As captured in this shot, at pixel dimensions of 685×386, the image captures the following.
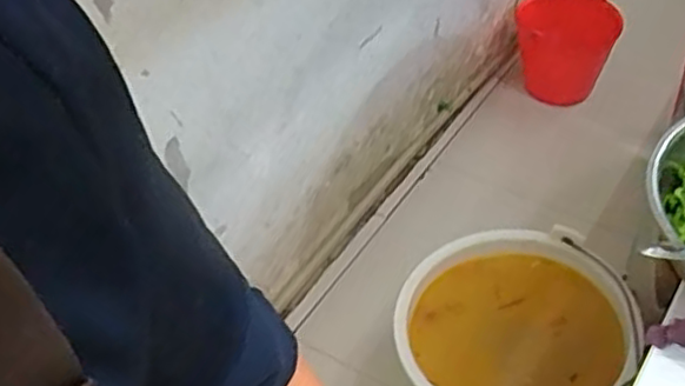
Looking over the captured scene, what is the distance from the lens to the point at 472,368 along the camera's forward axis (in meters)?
1.189

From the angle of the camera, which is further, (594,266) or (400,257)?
(400,257)

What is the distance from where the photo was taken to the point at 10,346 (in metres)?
0.177

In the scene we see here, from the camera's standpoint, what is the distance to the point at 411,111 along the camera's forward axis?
1822mm

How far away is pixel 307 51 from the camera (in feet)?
4.330

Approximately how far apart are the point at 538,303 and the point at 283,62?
579 millimetres

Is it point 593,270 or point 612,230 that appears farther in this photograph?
point 612,230

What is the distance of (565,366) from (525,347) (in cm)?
7.0

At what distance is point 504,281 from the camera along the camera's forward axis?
1306 millimetres

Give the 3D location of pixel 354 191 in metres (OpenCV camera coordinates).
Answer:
(0.032, -0.002, 1.730)

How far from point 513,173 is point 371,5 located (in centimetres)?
73.6

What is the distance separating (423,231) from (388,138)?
272 millimetres

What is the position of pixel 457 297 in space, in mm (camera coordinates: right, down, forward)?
(198, 178, 1300)

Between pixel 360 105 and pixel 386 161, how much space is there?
263 mm

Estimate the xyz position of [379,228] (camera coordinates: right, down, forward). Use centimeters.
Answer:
(9.7, 9.1, 192.7)

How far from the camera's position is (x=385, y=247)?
1.917 meters

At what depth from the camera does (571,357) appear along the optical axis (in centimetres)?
118.2

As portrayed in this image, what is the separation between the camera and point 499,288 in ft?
4.238

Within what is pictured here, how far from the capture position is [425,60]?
1.801m

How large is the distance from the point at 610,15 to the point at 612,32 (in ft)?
0.185
